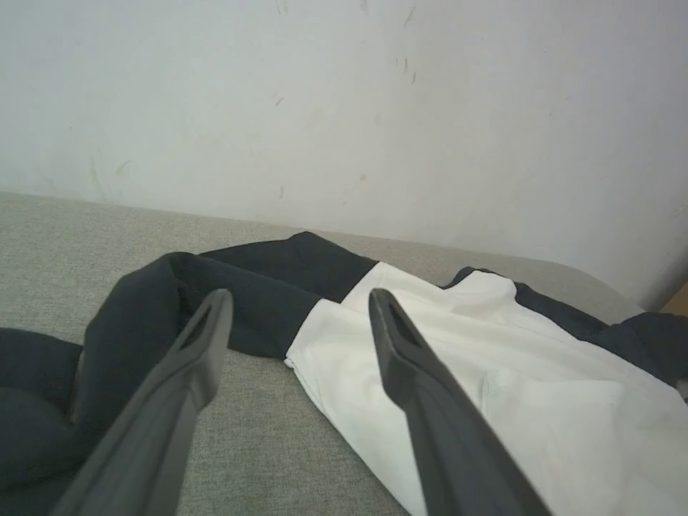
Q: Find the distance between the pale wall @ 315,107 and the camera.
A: 48 cm.
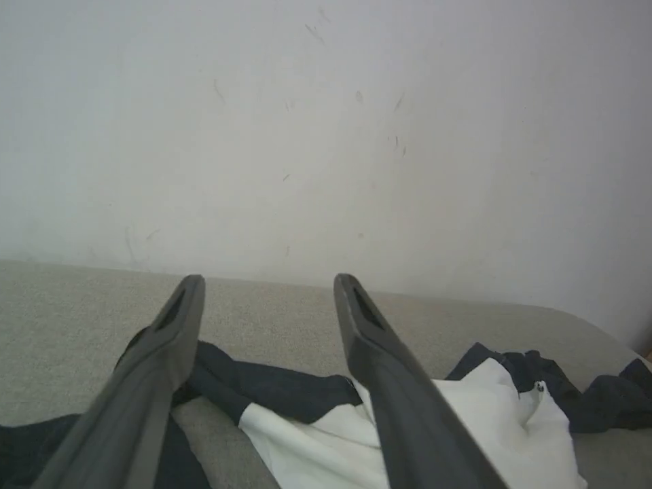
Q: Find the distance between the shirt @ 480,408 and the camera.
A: 24 cm.
